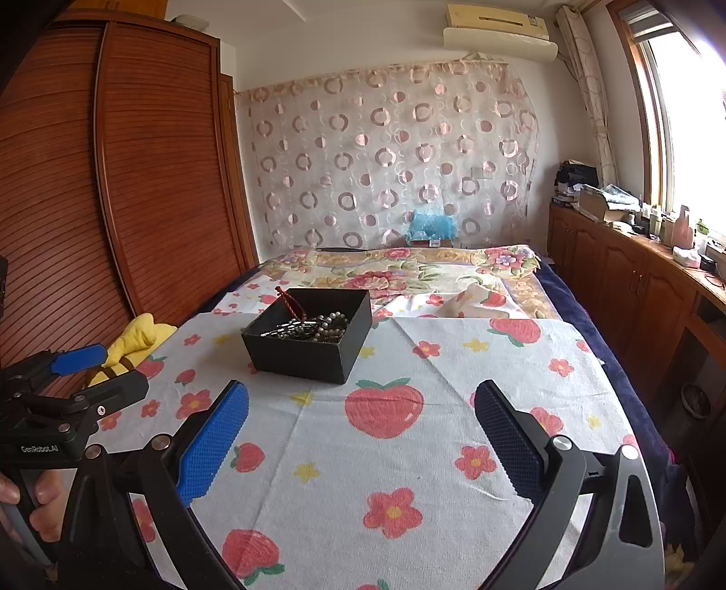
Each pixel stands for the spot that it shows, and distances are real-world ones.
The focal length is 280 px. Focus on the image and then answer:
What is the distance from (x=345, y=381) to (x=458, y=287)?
2.985ft

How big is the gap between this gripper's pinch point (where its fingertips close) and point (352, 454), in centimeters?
13.4

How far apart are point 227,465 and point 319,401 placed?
12.2 cm

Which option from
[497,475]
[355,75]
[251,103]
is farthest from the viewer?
[251,103]

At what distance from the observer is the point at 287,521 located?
0.165 m

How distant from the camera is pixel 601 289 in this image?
1.155 meters

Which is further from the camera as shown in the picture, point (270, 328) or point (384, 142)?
point (384, 142)

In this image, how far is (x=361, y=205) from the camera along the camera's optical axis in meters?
2.090

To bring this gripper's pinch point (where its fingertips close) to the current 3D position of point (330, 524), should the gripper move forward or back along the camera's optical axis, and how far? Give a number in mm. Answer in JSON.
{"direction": "forward", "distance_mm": 34}

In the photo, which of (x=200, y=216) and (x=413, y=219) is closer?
(x=200, y=216)

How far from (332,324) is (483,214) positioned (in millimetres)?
1962

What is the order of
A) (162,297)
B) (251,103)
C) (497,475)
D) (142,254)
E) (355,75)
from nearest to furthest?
(497,475), (142,254), (162,297), (355,75), (251,103)

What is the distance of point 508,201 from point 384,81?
4.292 ft

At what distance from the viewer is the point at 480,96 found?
147.8 cm

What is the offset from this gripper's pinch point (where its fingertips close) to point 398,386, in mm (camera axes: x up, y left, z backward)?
(-51, -38, -164)

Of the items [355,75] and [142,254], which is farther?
[355,75]

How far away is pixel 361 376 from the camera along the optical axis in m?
0.315

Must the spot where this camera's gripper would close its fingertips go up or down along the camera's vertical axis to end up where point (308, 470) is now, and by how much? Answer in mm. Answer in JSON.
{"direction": "down", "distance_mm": 107}

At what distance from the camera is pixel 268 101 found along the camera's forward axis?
1.759 metres

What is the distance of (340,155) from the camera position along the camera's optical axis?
1.923 metres

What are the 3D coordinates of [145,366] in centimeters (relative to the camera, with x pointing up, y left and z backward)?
(-10.1, 36.5, -35.9)

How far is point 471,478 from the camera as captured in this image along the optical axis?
184 mm

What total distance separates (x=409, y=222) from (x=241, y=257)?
51.15 inches

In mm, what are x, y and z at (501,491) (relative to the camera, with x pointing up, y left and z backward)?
(-148, -111, -166)

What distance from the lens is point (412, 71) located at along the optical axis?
1.496 meters

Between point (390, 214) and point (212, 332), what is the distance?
74.19 inches

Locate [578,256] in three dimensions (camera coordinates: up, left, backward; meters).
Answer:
(0.327, -1.425, -1.416)
